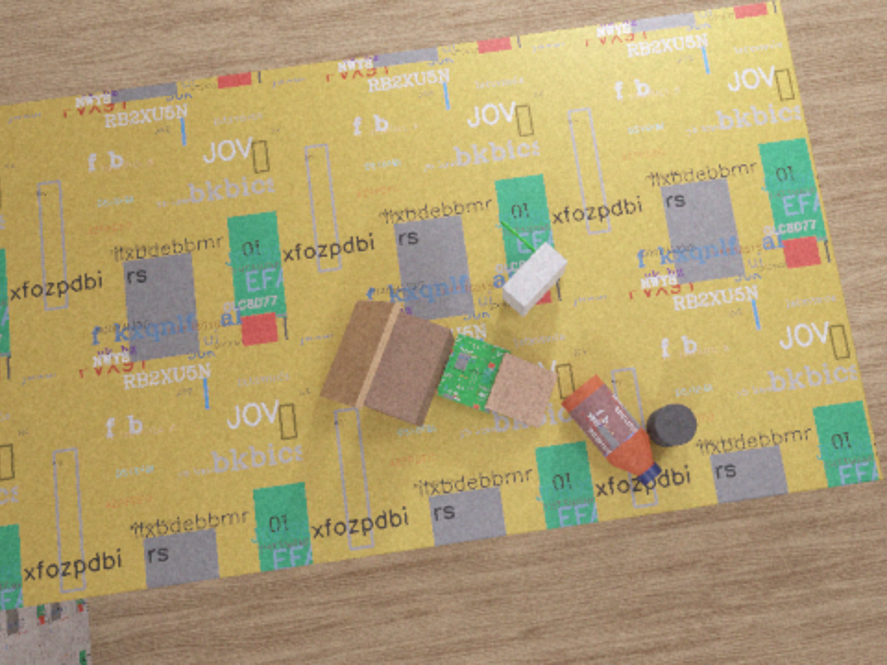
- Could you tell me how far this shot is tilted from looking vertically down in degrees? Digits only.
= 10
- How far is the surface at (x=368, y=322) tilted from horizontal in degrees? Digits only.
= 55
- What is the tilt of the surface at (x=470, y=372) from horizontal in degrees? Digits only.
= 0
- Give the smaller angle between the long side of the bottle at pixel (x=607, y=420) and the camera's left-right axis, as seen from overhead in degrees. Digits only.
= 51
